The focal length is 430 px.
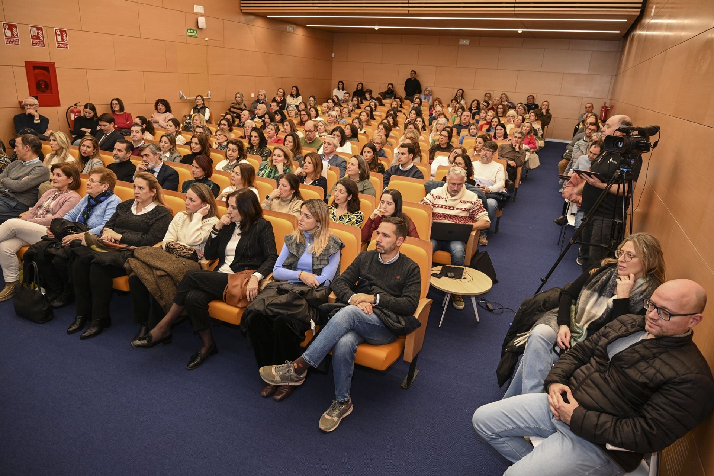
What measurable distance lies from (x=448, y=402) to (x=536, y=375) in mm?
689

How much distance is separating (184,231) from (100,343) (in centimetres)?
101

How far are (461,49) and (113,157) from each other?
485 inches

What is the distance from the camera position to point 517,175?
6.67 meters

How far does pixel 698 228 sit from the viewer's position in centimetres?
221

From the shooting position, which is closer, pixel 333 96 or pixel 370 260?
pixel 370 260

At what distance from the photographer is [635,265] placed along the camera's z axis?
2.18 m

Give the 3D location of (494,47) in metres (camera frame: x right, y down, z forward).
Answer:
(4.38, -6.06, 13.72)

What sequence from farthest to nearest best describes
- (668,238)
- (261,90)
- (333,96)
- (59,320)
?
(333,96) > (261,90) > (59,320) > (668,238)

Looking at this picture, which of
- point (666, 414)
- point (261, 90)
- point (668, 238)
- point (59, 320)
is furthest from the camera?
point (261, 90)

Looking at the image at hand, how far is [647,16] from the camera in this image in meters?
6.85

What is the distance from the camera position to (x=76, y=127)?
287 inches

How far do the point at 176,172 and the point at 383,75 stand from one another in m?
12.1

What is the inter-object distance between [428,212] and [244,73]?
9433mm

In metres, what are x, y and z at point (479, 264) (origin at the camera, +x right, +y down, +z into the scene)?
(1.07, 0.24, 3.78)

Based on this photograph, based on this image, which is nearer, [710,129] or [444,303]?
[710,129]

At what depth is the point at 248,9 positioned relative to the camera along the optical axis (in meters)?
10.7

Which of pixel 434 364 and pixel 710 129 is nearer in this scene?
pixel 710 129

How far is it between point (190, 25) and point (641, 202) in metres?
9.43

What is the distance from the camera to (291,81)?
13.4 m

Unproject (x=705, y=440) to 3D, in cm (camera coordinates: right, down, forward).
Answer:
(132, 77, 164)

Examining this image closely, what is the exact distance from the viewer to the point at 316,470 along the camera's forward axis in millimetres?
2232

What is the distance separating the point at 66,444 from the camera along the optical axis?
233cm
